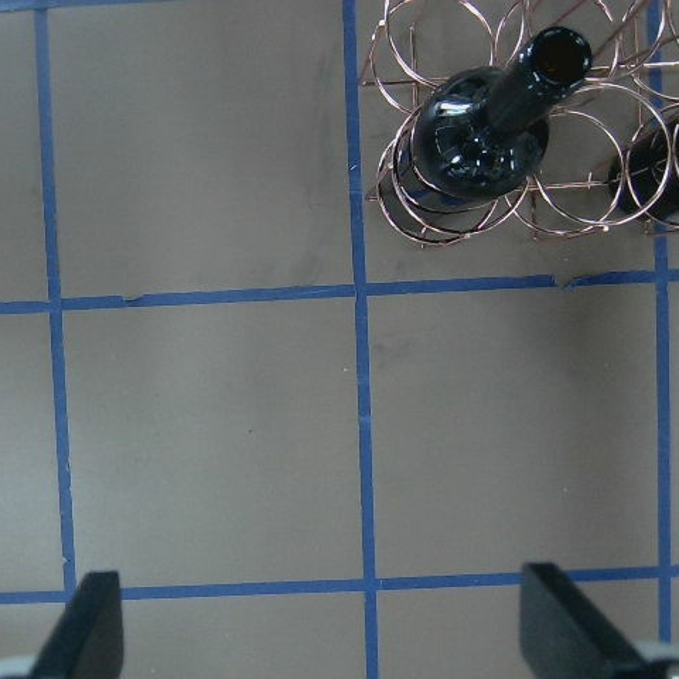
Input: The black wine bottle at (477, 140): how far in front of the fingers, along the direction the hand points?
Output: Close to 19.2 centimetres.
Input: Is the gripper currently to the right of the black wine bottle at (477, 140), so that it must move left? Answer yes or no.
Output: no
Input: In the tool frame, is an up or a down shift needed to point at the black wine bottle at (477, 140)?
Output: Move the gripper up.
